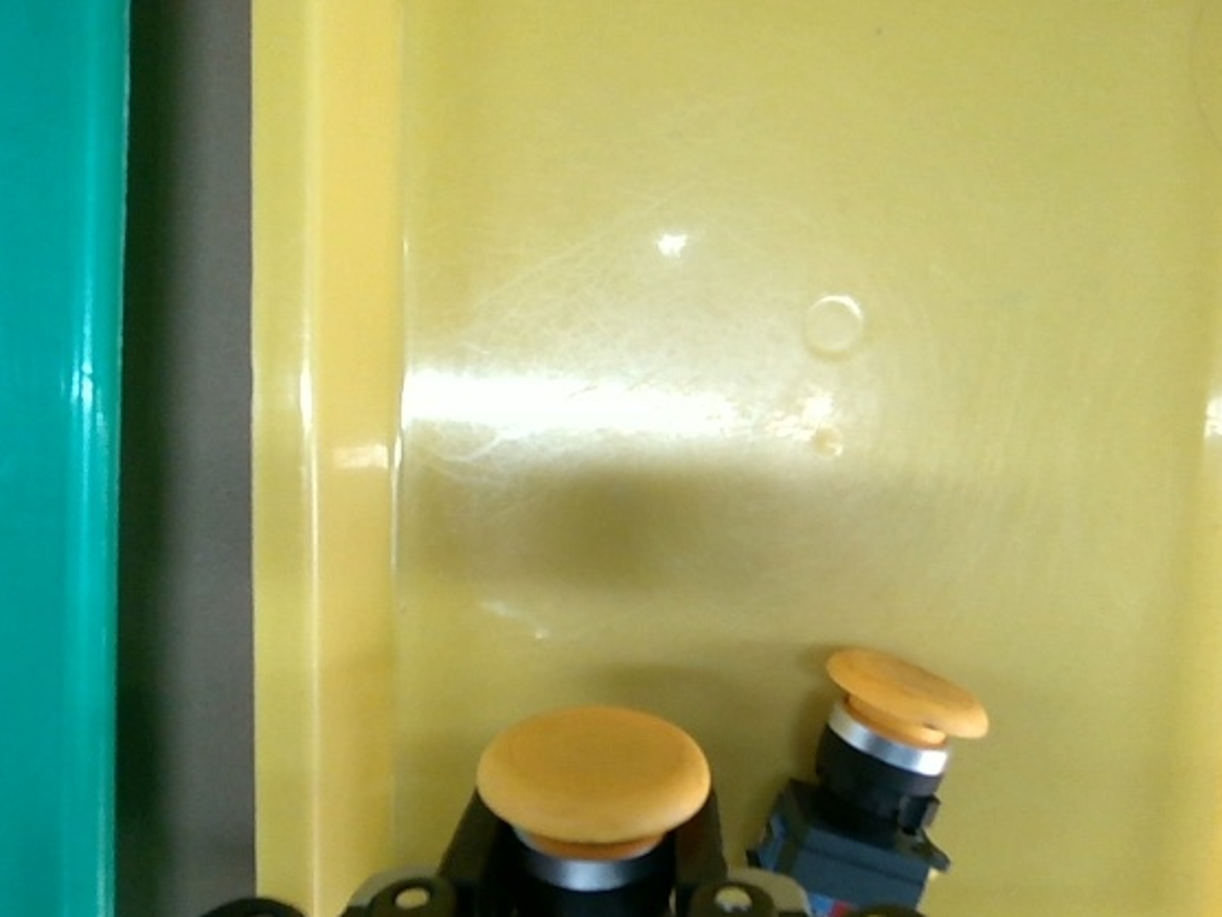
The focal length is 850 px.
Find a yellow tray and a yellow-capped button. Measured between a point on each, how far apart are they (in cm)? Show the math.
Yellow tray: at (709, 345), depth ≈ 21.3 cm
Yellow-capped button: at (593, 779), depth ≈ 13.1 cm
Offset in the image plane ≈ 8.8 cm
Depth offset = 21.3 - 13.1 = 8.2 cm
Straight-line distance = √(offset in the image plane² + depth offset²) = √(8.8² + 8.2²) = 12.0 cm
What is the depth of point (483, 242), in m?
0.21
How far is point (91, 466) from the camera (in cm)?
18.9
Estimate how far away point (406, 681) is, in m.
0.22
